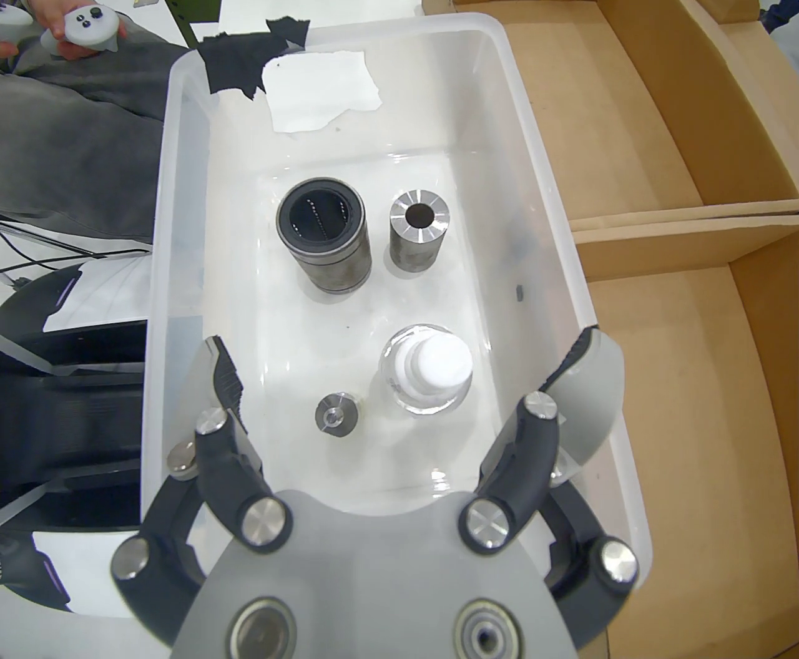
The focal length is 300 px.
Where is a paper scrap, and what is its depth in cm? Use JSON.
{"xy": [317, 86], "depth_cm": 19.4}
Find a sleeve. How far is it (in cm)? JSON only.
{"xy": [417, 235], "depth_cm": 18.8}
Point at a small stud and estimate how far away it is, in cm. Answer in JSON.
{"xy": [338, 414], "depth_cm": 16.6}
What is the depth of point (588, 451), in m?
0.08
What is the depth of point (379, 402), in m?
0.22
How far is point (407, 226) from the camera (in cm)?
18.9
